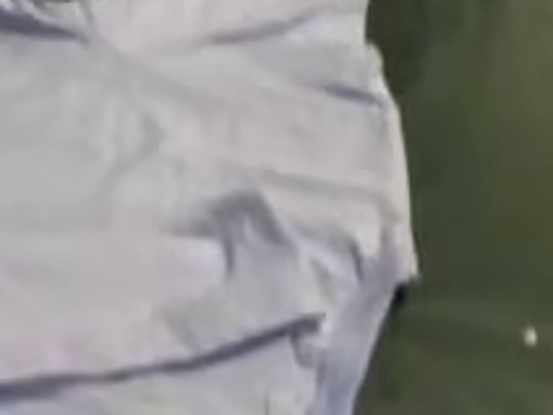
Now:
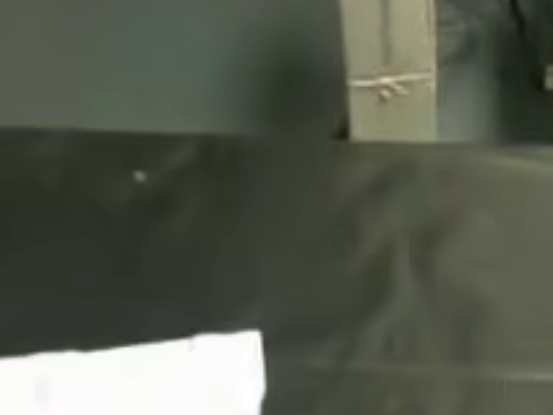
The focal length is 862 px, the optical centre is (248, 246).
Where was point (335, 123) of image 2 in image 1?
out of view
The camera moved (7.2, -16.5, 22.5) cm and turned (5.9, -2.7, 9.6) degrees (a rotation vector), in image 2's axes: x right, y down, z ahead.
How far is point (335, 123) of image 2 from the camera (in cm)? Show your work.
Same point in image 1: out of view, so can't triangulate
Estimated depth ≈ 194.6 cm
